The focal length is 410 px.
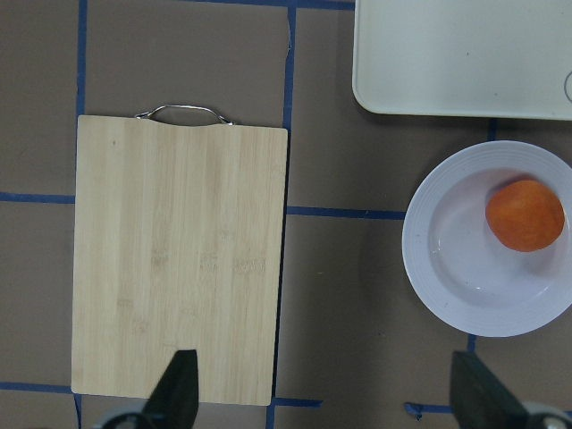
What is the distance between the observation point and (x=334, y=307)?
504mm

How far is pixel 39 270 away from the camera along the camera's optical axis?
1.646ft

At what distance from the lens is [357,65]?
478mm

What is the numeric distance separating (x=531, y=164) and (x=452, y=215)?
100 millimetres

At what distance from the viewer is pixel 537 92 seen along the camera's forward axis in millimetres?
481

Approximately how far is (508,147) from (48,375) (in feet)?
1.994

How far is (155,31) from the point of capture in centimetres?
47.9

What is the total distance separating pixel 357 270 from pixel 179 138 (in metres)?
0.262

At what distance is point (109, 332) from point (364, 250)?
0.322 meters

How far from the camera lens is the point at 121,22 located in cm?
47.9

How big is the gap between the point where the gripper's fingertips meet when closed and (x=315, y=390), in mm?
386

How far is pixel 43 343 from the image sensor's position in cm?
50.9

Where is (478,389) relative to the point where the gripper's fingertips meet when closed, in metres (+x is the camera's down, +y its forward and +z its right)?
(-0.005, -0.035, 0.045)

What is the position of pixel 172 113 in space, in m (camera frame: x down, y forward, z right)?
(-0.121, 0.486, -0.136)

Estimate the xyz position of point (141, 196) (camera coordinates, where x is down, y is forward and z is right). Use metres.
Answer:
(-0.024, 0.487, -0.172)

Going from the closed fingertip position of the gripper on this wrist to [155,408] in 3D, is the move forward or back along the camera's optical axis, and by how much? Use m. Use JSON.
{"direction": "back", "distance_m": 0.048}

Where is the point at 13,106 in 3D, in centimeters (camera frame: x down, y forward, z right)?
(-12.9, 48.7, -32.3)

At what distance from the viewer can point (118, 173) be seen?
486 mm

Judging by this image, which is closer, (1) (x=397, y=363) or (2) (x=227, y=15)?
(2) (x=227, y=15)

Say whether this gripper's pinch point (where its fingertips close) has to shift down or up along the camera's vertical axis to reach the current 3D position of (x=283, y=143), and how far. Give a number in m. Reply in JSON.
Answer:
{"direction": "up", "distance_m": 0.142}

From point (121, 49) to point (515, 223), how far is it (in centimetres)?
48.1

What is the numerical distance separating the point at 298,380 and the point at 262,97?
1.130ft

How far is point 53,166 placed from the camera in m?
0.492
